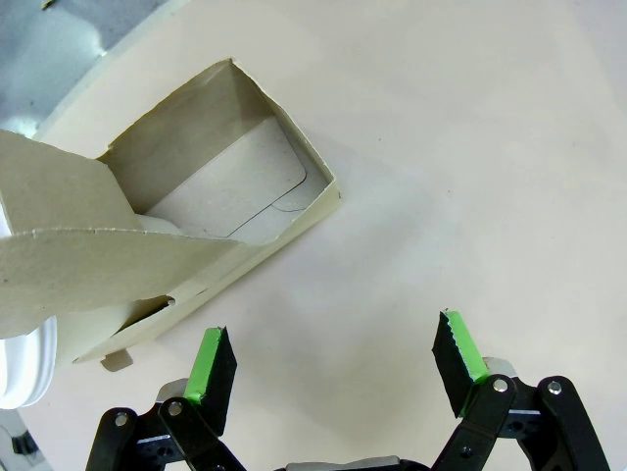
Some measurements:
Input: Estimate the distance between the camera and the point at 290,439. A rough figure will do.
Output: 23 cm.
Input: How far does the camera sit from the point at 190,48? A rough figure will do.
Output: 27 cm.
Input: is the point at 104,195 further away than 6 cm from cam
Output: Yes.
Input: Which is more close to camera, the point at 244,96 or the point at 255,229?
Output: The point at 244,96.
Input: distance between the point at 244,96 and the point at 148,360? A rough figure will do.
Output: 21 cm.
